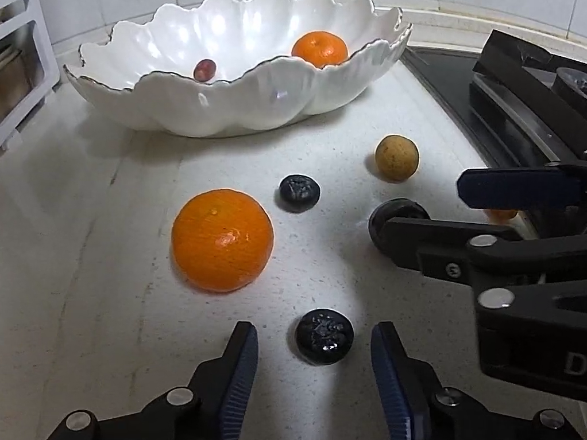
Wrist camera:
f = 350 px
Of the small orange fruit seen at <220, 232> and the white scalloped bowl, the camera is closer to the small orange fruit.
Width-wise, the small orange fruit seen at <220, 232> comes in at 4.3 centimetres.
